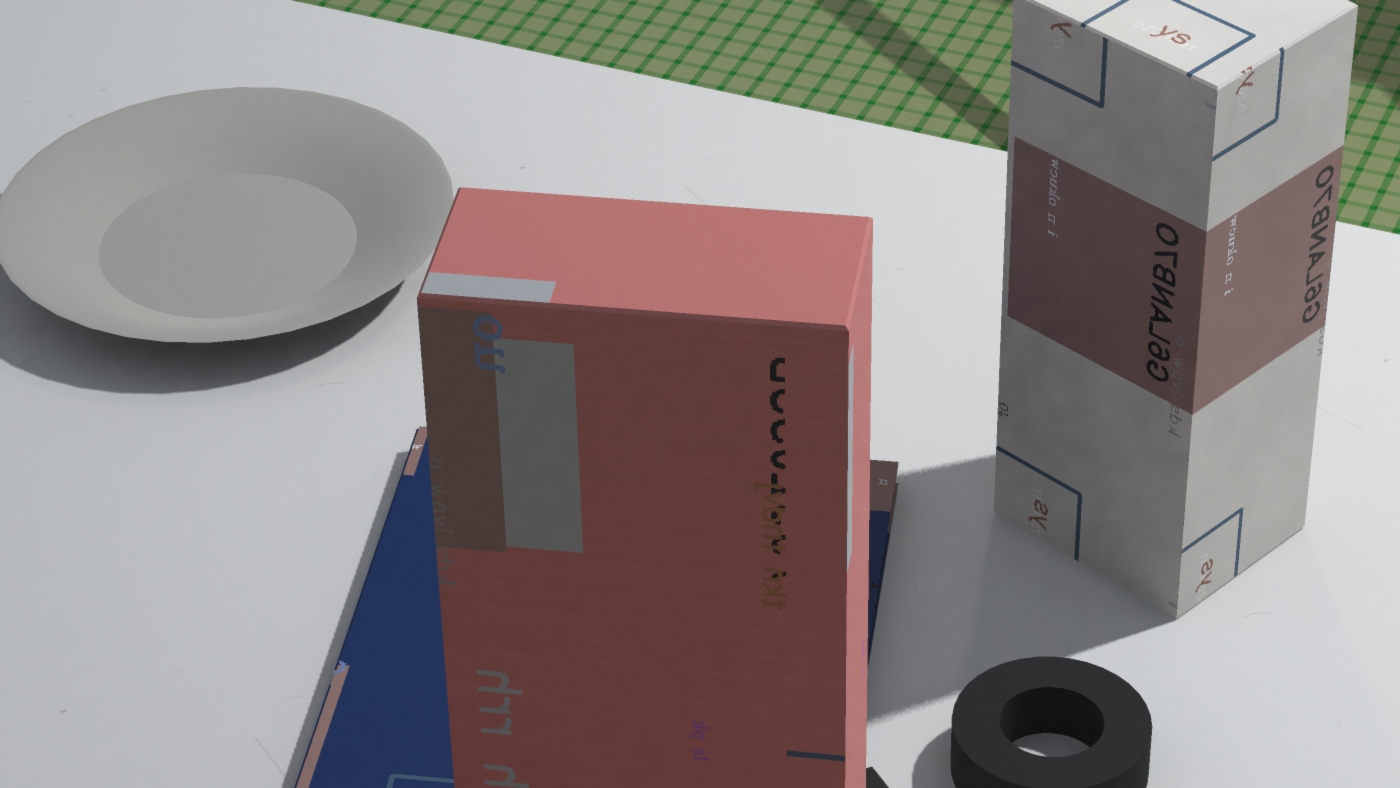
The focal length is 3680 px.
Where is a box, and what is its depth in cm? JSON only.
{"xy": [1167, 279], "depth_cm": 112.2}
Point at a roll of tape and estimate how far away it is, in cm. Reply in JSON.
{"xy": [1054, 709], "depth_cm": 114.1}
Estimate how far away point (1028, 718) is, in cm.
114.2
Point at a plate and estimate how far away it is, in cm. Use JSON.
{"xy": [223, 214], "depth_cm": 138.3}
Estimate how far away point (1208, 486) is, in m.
1.167
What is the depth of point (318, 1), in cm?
275.2
